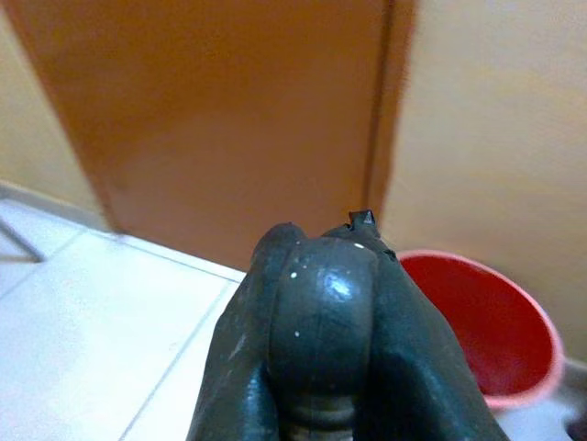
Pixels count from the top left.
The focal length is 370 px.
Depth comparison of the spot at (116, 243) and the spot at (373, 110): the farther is the spot at (116, 243).
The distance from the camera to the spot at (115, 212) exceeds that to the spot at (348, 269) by 1066 millimeters.
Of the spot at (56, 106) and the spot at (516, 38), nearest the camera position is the spot at (516, 38).
